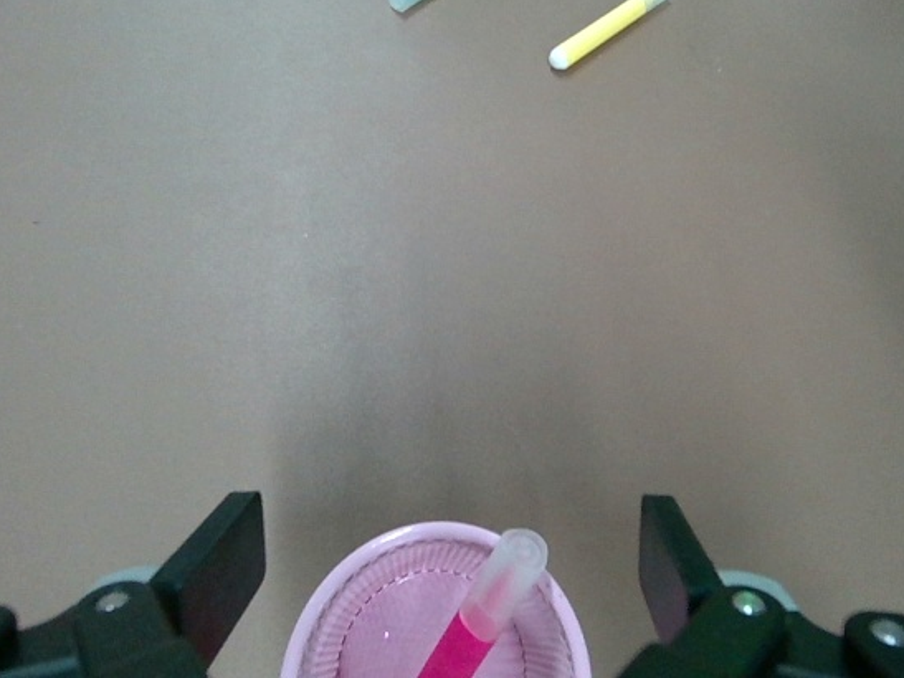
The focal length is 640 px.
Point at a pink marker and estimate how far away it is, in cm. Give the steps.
Position in the image: (514, 566)
Endpoints: (465, 597), (508, 625)
Apparent size = √((508 - 465)² + (625 - 597)²) = 51 px
True size ≈ 1.5 cm
Depth = focal length · true size / apparent size = 640 · 1.5 / 51 = 18.8 cm
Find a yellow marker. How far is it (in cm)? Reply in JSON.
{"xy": [632, 9], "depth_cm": 47.3}
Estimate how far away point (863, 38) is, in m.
0.497
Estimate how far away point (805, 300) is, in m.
0.374
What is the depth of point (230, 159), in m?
0.382
